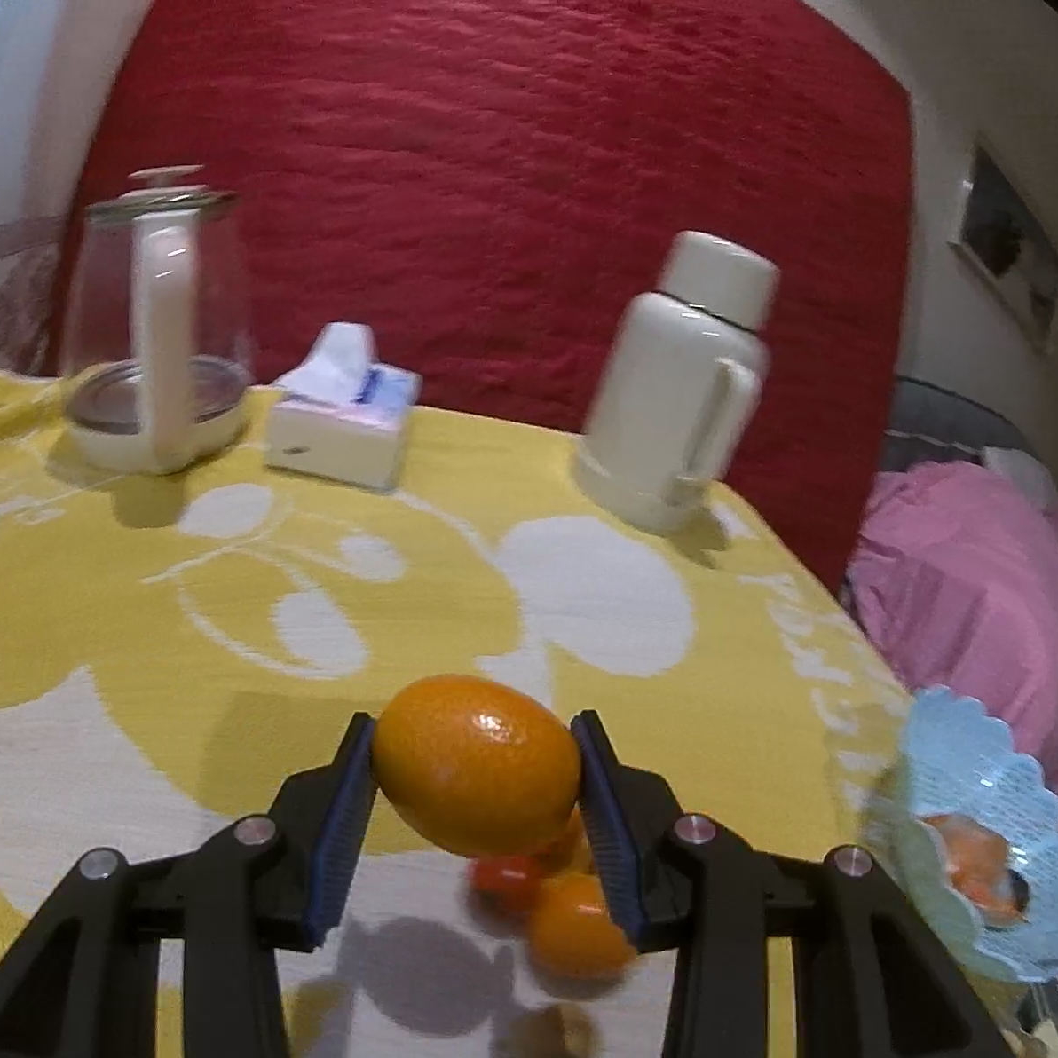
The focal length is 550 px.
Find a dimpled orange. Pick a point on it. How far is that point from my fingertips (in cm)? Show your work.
Where the fingertips would meet: at (474, 728), depth ≈ 13.1 cm
Dimpled orange: at (477, 767), depth ≈ 10.2 cm
Ahead = object depth − fingertip depth = 10.2 − 13.1 = -2.9 cm
Right of the fingertips ≈ 0.1 cm
Down from the fingertips ≈ 0.0 cm
Total distance = √(ahead² + right² + down²) = √((-2.9)² + 0.1² + 0.0²) = 2.9 cm
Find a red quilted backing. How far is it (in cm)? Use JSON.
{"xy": [472, 177], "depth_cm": 71.6}
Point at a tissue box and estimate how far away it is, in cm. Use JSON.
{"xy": [354, 442], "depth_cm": 35.8}
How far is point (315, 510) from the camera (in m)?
0.334
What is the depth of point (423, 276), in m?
0.776
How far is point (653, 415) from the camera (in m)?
0.397
